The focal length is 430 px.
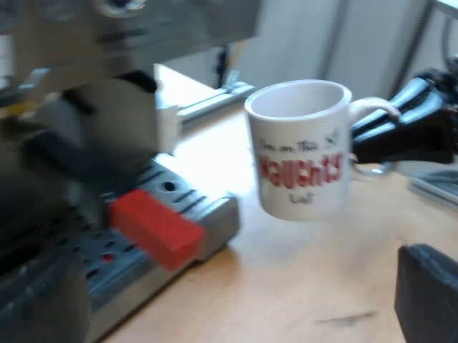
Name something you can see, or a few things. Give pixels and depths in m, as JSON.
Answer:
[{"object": "wooden table", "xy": [307, 279], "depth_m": 0.459}, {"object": "white mug", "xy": [300, 149], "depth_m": 0.324}]

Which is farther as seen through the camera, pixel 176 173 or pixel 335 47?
pixel 335 47

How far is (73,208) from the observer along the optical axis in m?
0.42

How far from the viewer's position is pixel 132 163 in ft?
1.60

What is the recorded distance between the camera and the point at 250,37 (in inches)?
14.59

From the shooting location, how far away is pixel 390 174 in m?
0.66

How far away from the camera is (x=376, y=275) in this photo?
0.48 metres

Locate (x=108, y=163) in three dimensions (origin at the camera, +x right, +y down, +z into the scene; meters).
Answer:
(-0.133, -0.019, 0.459)

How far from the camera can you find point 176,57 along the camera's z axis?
0.998 ft

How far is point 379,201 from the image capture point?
0.60 m

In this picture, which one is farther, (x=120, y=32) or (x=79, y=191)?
(x=120, y=32)

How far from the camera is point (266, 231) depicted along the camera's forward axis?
20.21 inches

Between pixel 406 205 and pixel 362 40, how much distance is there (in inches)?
40.85

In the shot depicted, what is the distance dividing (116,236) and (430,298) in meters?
0.33

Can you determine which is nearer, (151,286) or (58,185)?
(58,185)

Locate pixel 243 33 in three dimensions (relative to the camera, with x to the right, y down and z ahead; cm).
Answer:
(0.7, -12.3, 36.0)

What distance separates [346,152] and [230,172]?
0.29m

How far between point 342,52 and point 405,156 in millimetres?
1301
